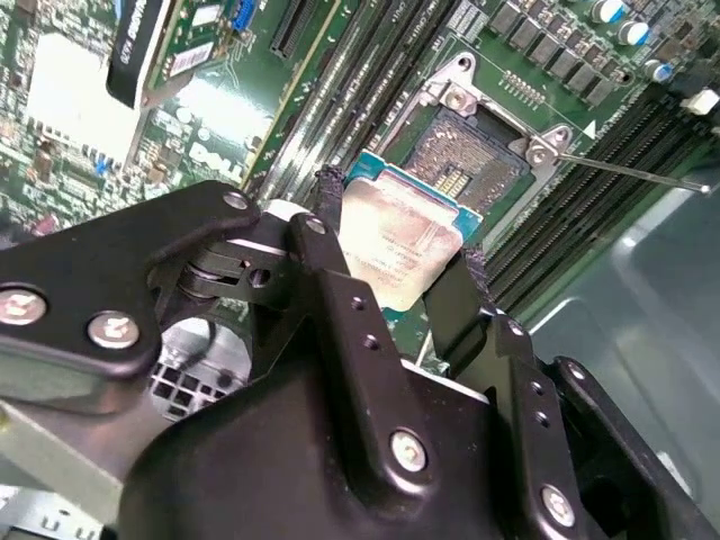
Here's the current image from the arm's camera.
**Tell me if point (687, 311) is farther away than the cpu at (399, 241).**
yes

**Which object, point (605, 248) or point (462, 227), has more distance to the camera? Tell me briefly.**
The more distant is point (605, 248).

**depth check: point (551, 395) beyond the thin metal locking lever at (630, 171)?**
no

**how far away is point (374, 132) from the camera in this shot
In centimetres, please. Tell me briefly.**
19.8 cm or so.

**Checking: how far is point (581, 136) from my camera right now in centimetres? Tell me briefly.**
20.0 cm or so.

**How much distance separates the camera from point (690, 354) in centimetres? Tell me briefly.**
Roughly 17.0 cm from the viewpoint.

